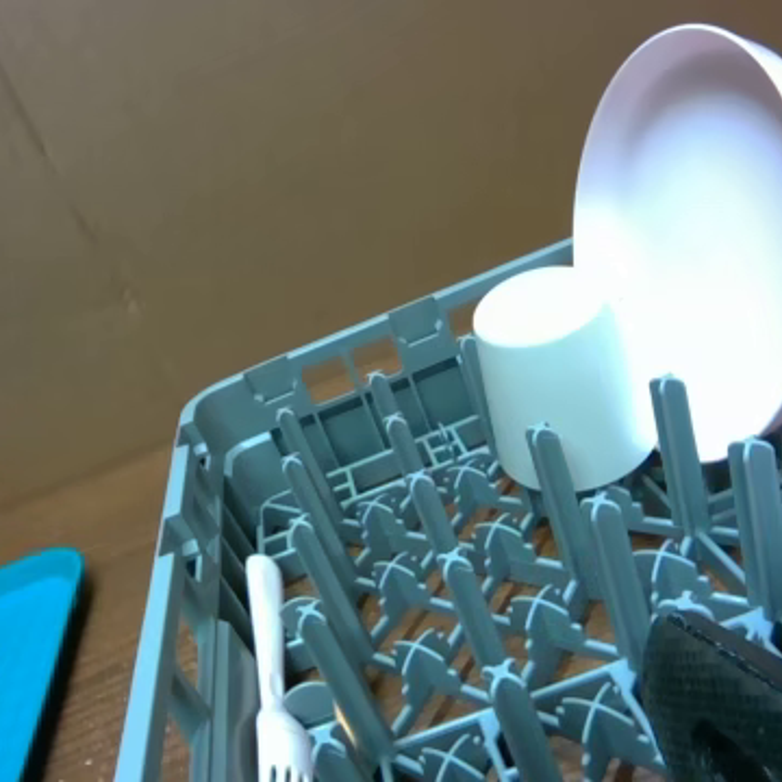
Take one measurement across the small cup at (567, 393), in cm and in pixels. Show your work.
Real size: about 10.1 cm
Edge pixels: (545, 267), (584, 487)
Apparent size = sqrt((584 - 545)^2 + (487 - 267)^2) = 223 px
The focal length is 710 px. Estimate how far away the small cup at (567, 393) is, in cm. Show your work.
Depth = focal length * real size / apparent size = 710 * 10.1 / 223 = 32.2 cm
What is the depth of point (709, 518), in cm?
29.5
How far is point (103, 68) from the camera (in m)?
0.51
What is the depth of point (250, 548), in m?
0.41
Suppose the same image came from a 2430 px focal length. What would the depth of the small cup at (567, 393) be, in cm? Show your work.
Depth = focal length * real size / apparent size = 2430 * 10.1 / 223 = 110.1 cm
